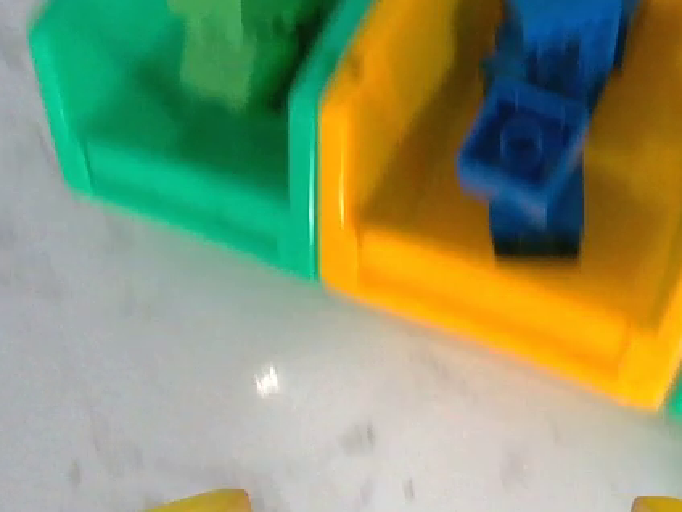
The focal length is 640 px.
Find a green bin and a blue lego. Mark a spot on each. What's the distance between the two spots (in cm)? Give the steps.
Green bin: pixel (188, 140), depth ≈ 28.4 cm
Blue lego: pixel (518, 160), depth ≈ 19.7 cm
Difference across the image ≈ 14.0 cm
Depth difference = 28.4 - 19.7 = 8.7 cm
Distance = √(difference across the image² + depth difference²) = √(14.0² + 8.7²) = 16.5 cm
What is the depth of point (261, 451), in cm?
23.9
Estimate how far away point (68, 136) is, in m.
0.238
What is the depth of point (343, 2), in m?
0.199
